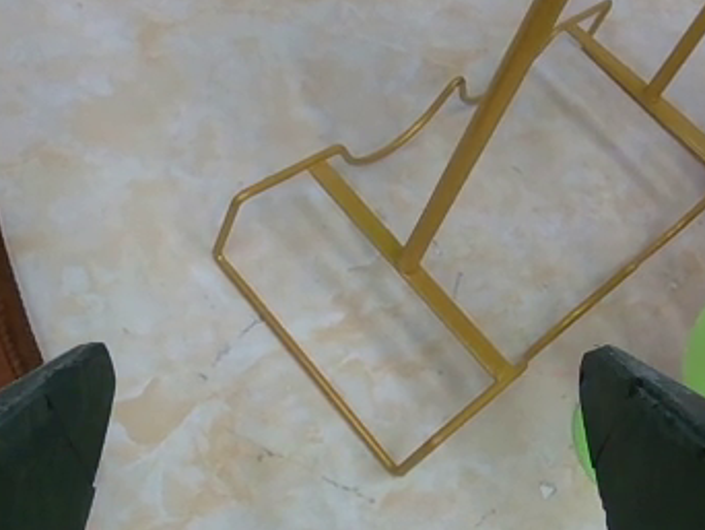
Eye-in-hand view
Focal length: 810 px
Query: How far away does the surface at x=281, y=390 sit from the point where this was shot? Roughly is fine.
Result: around 399mm
Query: How far away does the surface at x=31, y=13 sit from the point where this was shot? Roughly is fine.
Result: around 481mm
Query: How far away does the surface at x=370, y=75 sit from the point where this was shot? Roughly is fine.
Result: around 528mm
Query: How far away does the surface at x=440, y=147 sit from the point where this was shot? Roughly is fine.
Result: around 510mm
Query: How far away does the surface at x=135, y=277 sit from the point where this was shot? Roughly is fine.
Result: around 410mm
Query: How far away does the surface at x=141, y=403 sit from the point where this was shot? Roughly is fine.
Result: around 377mm
Query: Report the point-to-point distance between the surface at x=450, y=409 and the surface at x=141, y=403. Roughly is fine.
Result: around 155mm
Query: Could you tell me how far apart the surface at x=135, y=277 and the surface at x=370, y=75 really are? Roughly is fine.
Result: around 214mm
